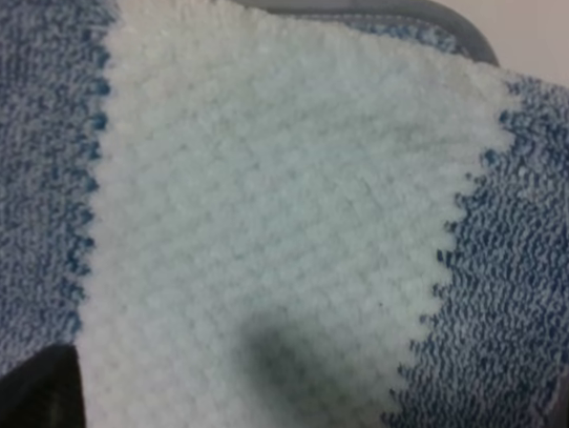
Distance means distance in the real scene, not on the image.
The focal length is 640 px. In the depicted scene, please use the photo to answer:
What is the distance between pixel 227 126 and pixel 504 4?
3.28 inches

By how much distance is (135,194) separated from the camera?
16.7cm

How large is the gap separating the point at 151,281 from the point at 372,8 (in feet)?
0.31

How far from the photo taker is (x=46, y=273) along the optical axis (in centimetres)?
17.4

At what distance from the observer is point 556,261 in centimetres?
16.3

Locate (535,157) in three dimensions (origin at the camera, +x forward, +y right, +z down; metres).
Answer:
(0.153, 0.060, -0.014)

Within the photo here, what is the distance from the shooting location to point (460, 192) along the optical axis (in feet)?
0.53

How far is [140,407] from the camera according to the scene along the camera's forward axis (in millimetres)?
181

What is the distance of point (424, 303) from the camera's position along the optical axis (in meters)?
0.17

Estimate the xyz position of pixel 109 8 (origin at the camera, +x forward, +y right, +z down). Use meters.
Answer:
(0.157, -0.042, -0.049)

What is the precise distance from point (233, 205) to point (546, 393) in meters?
0.10

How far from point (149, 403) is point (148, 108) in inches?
3.20

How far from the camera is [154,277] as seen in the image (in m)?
0.17

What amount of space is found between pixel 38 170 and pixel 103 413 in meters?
0.07

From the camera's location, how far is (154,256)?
17.0 cm

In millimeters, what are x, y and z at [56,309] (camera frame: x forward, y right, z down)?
(176, -62, 26)

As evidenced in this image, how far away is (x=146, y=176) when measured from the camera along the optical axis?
165mm

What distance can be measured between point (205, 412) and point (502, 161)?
10.4 centimetres
